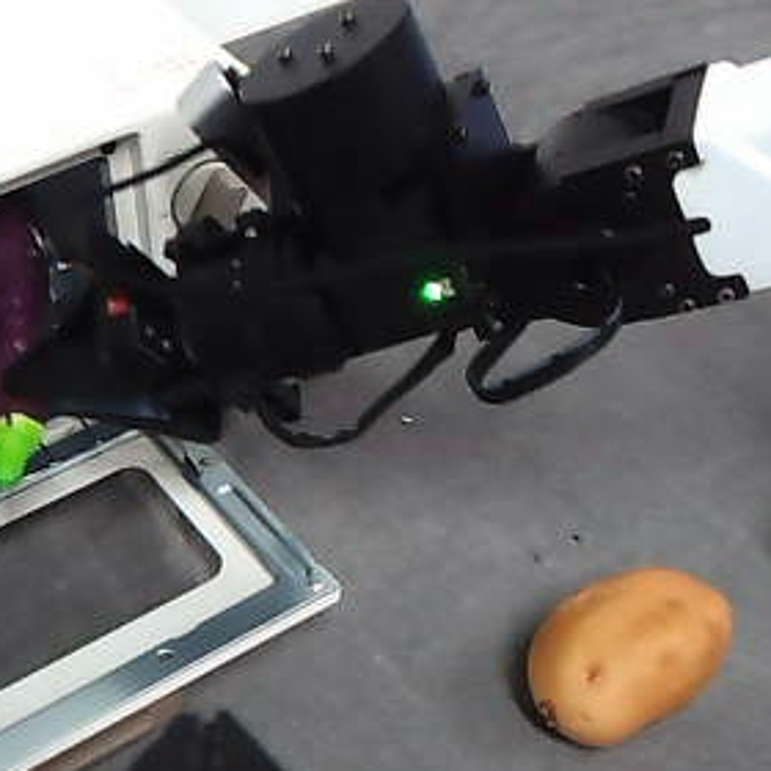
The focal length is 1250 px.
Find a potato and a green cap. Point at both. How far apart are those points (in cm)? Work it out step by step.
Potato: pixel (637, 640), depth ≈ 51.5 cm
Green cap: pixel (12, 433), depth ≈ 55.3 cm
Gap in the image plane ≈ 27.7 cm
Depth gap = 55.3 - 51.5 = 3.8 cm
Straight-line distance = sqrt(gap in the image plane^2 + depth gap^2) = sqrt(27.7^2 + 3.8^2) = 28.0 cm
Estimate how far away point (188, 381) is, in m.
0.514
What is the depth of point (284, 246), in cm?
46.1
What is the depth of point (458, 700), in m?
0.566
